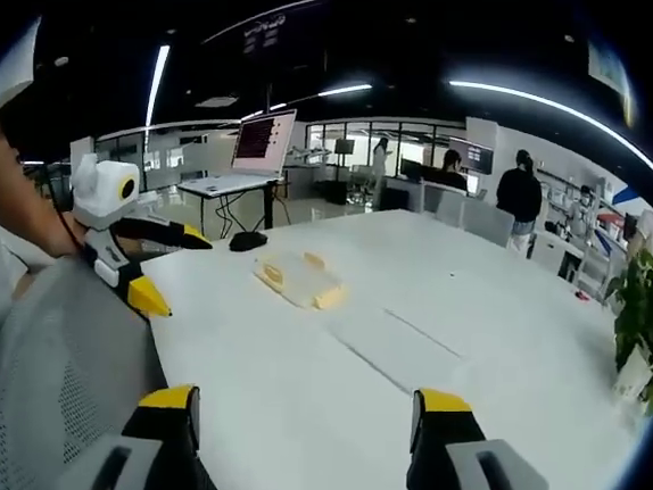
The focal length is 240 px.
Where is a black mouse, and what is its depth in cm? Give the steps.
Location: (244, 240)
Edges: (231, 242), (266, 242)
Size in the image = 266 - 231 = 35 px
Real size: about 9.1 cm
Depth = focal length * real size / size in the image = 240 * 9.1 / 35 = 62.4 cm
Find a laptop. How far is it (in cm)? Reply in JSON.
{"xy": [263, 138], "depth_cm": 75.0}
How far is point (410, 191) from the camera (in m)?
3.801
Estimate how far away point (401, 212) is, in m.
1.120
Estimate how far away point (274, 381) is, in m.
0.249
